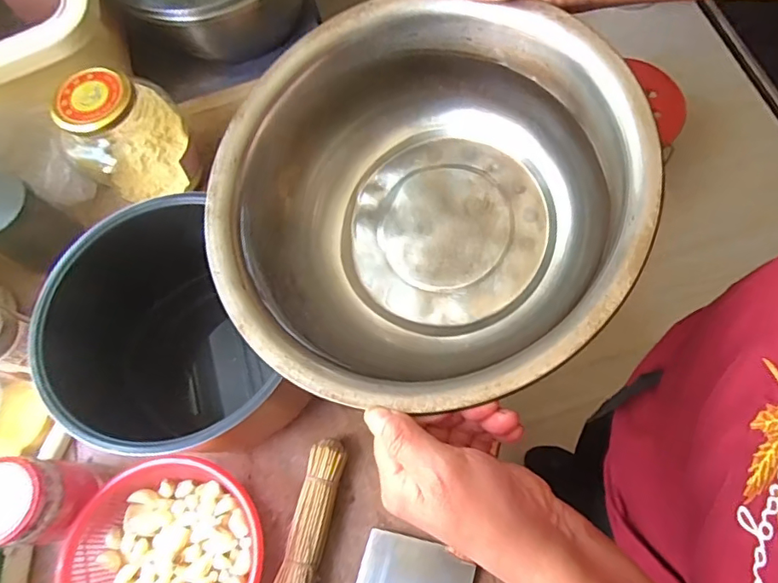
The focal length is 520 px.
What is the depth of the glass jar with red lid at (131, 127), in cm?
59.3
